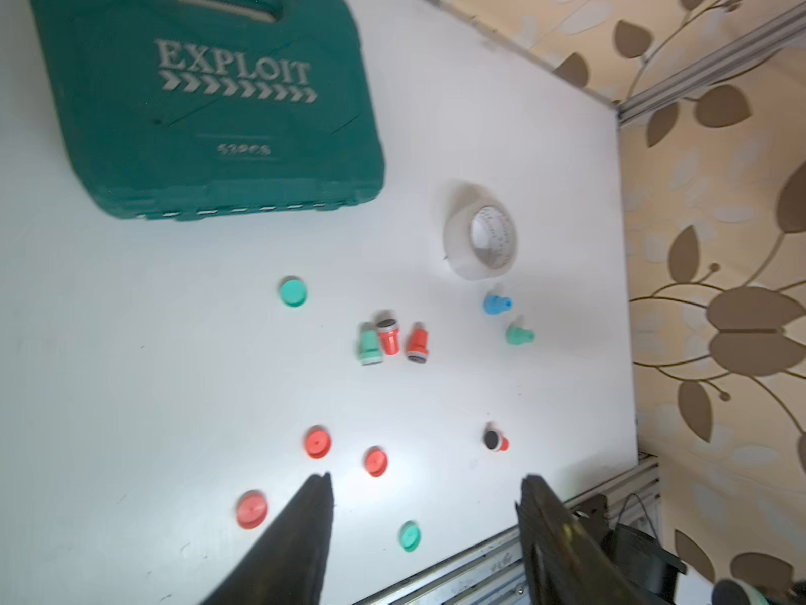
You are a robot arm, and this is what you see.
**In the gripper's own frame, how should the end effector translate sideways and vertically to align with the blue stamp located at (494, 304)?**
Right: 9.6 cm, down: 13.0 cm

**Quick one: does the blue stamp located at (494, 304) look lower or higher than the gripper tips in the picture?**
Higher

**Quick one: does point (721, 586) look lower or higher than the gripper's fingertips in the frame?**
Lower

